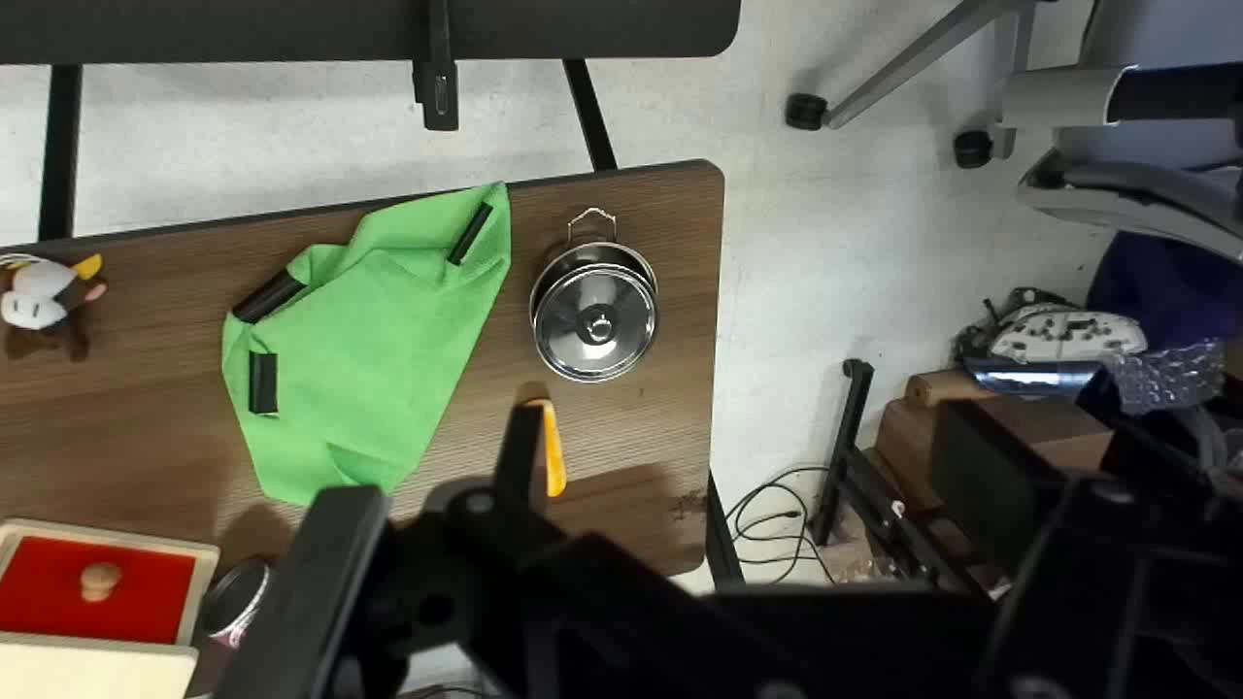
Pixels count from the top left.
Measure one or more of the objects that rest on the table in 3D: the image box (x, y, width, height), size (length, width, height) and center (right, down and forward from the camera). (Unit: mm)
silver metal pot: [529, 208, 129, 175], [105, 92, 53], [-22, -37, 521] mm
green cloth: [222, 183, 289, 322], [291, 155, 22], [-192, -2, 511] mm

